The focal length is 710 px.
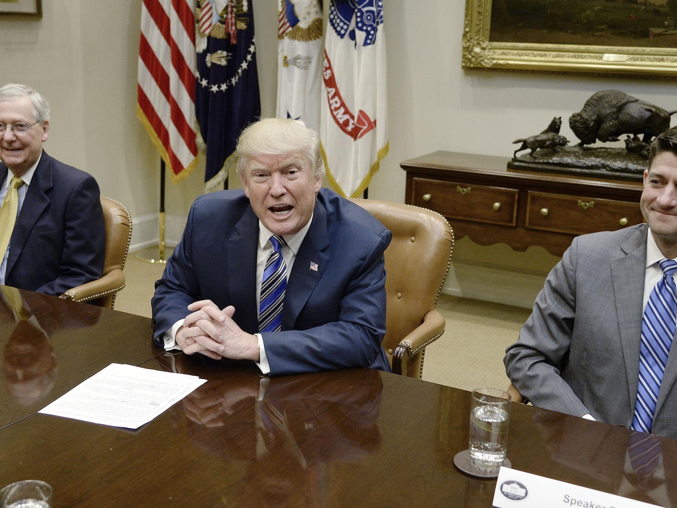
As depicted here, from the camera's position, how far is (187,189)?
5.80 m

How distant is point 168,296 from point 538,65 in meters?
3.04

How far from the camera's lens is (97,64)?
515 cm

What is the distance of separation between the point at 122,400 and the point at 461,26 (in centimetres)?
363

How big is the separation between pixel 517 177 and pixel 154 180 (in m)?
3.20

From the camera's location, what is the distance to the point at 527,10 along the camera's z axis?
423cm

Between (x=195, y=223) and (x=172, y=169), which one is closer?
(x=195, y=223)

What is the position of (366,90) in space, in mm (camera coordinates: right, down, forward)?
(177, -1028, 4497)

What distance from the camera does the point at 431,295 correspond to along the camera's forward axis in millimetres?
2420

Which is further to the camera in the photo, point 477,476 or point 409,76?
point 409,76

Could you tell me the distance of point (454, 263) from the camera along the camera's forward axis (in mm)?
4886

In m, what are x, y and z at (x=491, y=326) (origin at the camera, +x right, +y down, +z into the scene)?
(0.94, 0.45, 4.38)

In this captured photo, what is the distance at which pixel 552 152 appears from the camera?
4.00 meters

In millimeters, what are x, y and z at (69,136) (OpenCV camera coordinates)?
(-1902, -834, 5112)

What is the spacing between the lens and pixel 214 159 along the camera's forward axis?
5186 mm

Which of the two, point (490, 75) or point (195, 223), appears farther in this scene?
point (490, 75)

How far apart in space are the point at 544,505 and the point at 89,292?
6.25ft

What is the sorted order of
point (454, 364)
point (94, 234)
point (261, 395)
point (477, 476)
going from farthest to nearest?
point (454, 364), point (94, 234), point (261, 395), point (477, 476)

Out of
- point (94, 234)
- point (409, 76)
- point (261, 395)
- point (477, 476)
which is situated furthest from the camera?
point (409, 76)

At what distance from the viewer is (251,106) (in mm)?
5112

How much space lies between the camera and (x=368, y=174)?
4598 millimetres

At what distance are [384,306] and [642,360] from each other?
2.25ft

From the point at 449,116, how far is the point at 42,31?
2838 millimetres
